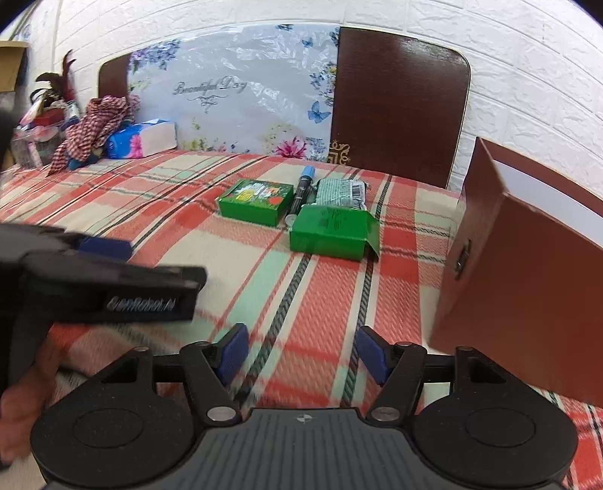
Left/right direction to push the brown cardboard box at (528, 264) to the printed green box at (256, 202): left.
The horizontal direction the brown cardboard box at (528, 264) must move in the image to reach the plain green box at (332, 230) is left.
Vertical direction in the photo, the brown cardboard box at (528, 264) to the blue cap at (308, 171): up.
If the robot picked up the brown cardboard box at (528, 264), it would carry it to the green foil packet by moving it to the left in the frame.
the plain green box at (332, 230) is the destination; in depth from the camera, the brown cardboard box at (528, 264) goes farther
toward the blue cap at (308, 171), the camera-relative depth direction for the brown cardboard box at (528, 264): farther
